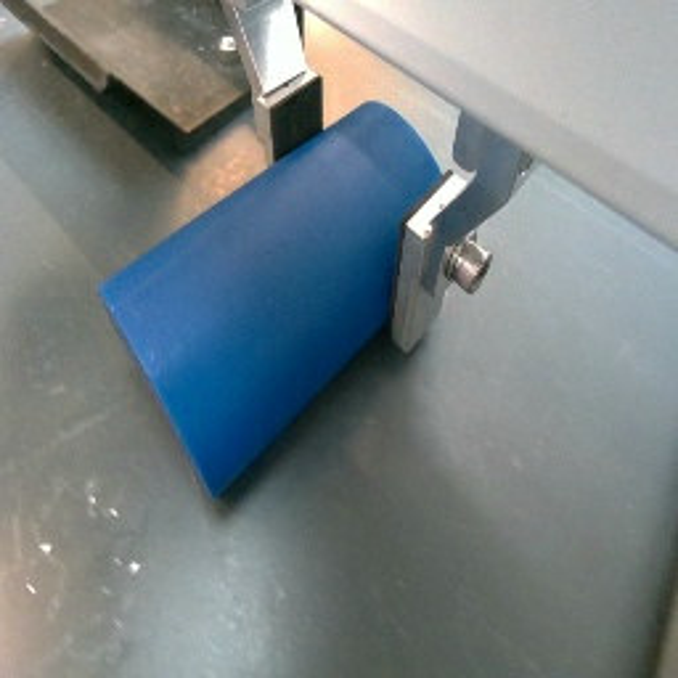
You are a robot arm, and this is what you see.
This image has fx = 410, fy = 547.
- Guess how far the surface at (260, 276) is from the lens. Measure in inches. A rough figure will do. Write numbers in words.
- five inches
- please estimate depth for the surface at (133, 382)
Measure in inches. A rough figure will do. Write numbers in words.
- five inches
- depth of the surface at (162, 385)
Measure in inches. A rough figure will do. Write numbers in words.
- four inches
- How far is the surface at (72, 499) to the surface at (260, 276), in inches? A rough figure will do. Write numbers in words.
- three inches
